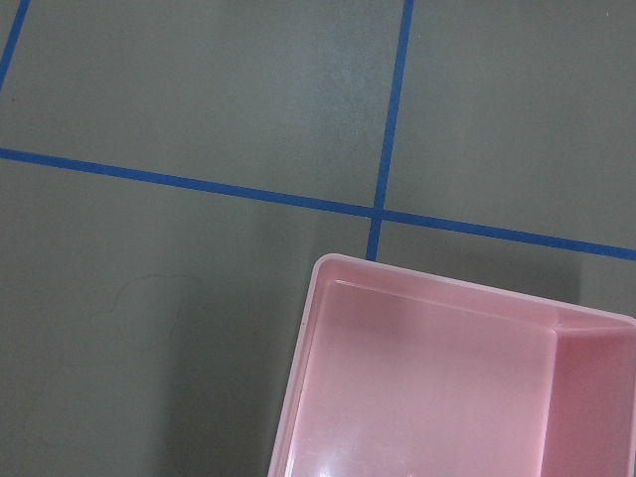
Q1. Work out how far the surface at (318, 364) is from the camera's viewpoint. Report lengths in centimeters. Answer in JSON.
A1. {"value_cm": 42.2}

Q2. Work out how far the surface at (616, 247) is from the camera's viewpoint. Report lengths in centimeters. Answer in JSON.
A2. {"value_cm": 44.7}

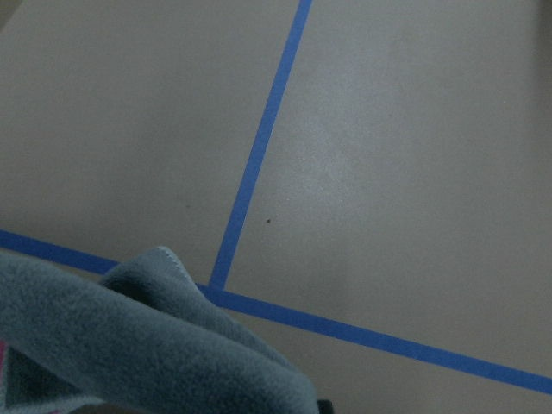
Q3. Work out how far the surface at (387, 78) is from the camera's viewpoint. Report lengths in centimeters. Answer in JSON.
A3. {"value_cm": 32.0}

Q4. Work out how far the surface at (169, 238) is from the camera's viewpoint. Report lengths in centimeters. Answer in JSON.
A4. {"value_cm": 25.6}

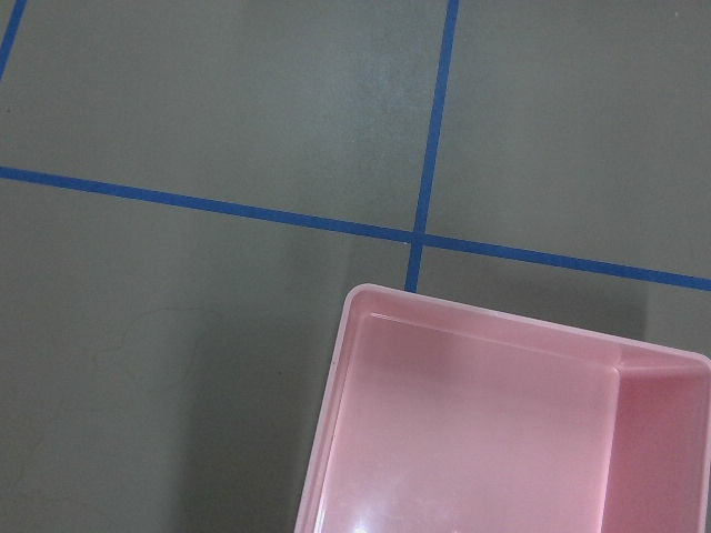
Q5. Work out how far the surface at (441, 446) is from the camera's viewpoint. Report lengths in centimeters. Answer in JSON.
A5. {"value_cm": 41.4}

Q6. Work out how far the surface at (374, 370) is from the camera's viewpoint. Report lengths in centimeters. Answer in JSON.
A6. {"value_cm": 42.5}

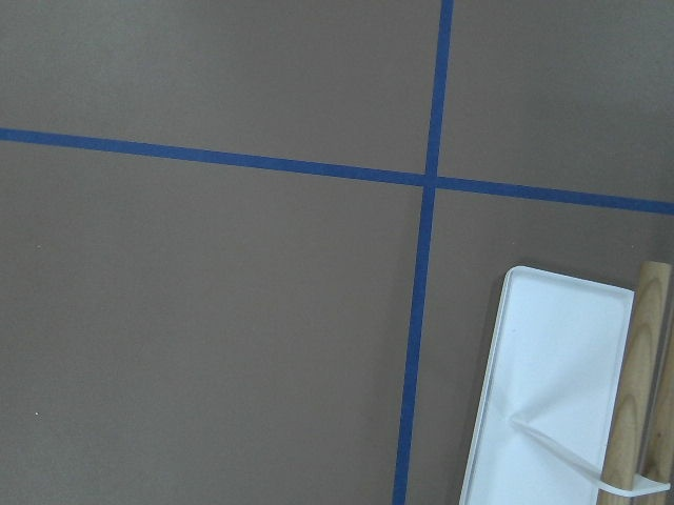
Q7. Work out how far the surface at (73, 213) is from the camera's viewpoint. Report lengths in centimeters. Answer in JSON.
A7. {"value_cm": 39.4}

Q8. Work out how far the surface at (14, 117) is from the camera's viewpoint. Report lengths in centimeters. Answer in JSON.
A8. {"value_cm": 40.1}

